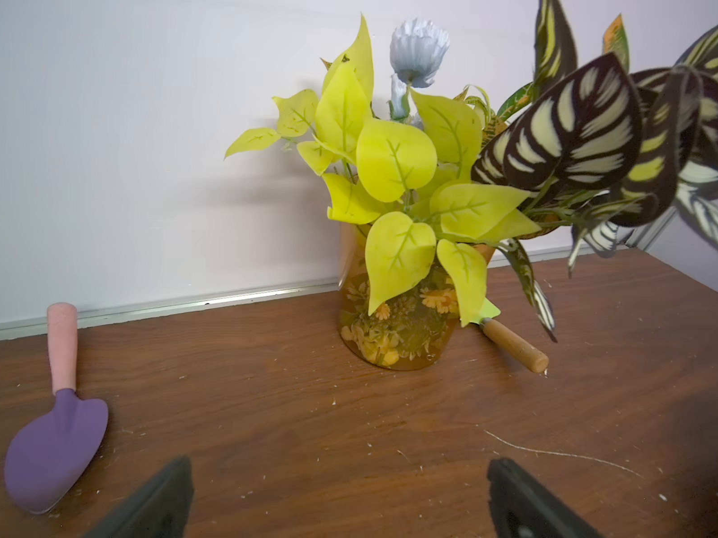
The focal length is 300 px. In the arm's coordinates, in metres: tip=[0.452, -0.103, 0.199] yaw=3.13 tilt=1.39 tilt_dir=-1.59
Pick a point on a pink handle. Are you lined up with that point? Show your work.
Pink handle: pixel (63, 350)
Spot straight below the gripper: below the picture
Offset right in the picture ~ -0.280 m
Offset up in the picture ~ 0.175 m
Picture right, in the arm's axes = (cos(yaw), sin(yaw)) = (cos(3.13), sin(3.13)) = (-1.000, 0.012)
Picture up, in the arm's axes = (-sin(yaw), cos(yaw)) = (-0.012, -1.000)
Move = offset right * picture right + offset up * picture up = -0.280 * (-1.000, 0.012) + 0.175 * (-0.012, -1.000) = (0.278, -0.178) m
New position = tip + move = (0.452, -0.103) + (0.278, -0.178) = (0.730, -0.281) m
Length of the move = sqrt(0.278**2 + (-0.178)**2) = 0.330 m
Lined up (within 0.02 m)? 0.330 >= 0.02, so no
